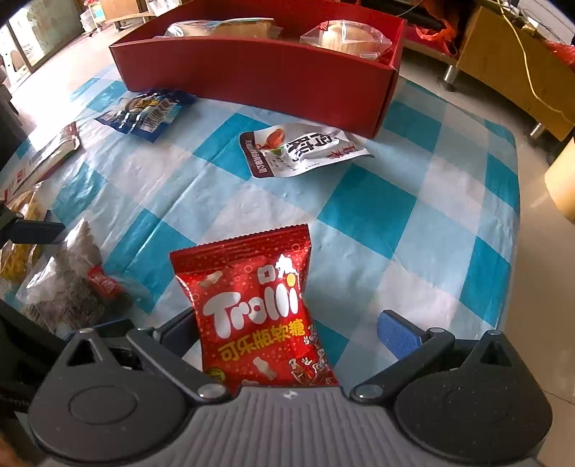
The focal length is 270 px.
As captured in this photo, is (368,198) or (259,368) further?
(368,198)

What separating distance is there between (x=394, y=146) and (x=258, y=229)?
13.0cm

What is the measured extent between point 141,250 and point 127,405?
0.137 metres

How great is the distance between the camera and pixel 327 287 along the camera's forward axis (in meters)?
0.155

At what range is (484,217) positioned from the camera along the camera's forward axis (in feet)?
0.568

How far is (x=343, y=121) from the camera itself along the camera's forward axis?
0.191 meters

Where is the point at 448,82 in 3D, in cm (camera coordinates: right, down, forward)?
(52.2, -55.0, 64.0)

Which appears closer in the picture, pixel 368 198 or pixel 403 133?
pixel 368 198

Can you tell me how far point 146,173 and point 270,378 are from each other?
17.1 cm

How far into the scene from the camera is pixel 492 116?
62.7cm

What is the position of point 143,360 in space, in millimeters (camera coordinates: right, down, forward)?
(-45, 34, 68)

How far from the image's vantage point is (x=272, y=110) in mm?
206

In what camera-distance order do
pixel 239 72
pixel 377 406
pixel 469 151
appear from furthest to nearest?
1. pixel 469 151
2. pixel 239 72
3. pixel 377 406

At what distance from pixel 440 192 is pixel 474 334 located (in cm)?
10.8

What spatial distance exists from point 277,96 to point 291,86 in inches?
0.70

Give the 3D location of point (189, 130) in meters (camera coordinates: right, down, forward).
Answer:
(-0.084, -0.100, 0.198)

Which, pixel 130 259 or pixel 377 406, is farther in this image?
pixel 130 259

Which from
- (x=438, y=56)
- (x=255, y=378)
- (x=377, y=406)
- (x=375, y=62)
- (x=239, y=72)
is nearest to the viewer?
(x=377, y=406)

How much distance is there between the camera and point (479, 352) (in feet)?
0.213

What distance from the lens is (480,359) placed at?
0.061 m

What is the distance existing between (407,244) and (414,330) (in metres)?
0.080

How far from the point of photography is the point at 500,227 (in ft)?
0.559

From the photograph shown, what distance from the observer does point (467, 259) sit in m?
0.161
